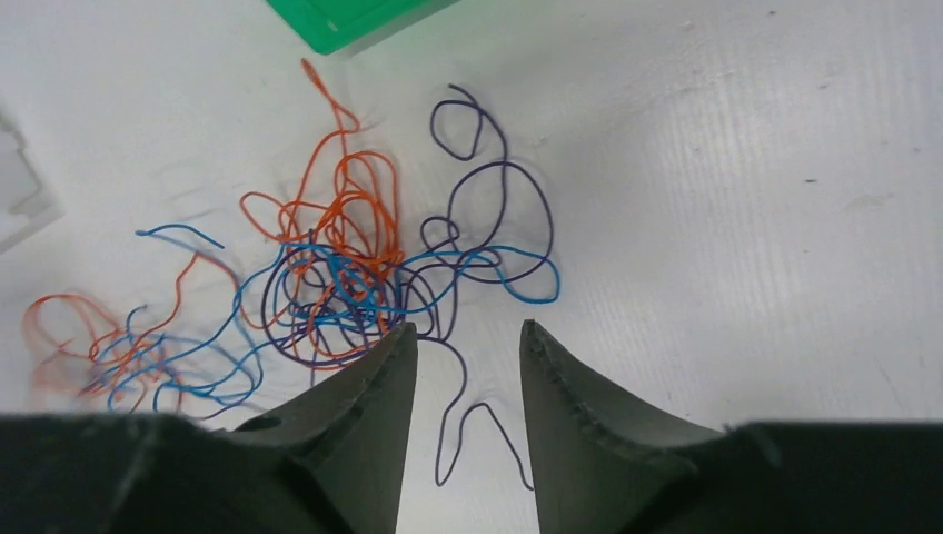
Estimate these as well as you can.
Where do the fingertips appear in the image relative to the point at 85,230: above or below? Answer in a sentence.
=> In the image, the fingertips are below the point at 85,230.
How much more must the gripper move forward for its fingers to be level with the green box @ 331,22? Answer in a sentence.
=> Along the tool axis, the green box @ 331,22 sits beyond the tool tip by 0.132m.
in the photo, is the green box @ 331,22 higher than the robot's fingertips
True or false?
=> True.
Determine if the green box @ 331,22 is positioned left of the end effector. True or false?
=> True.
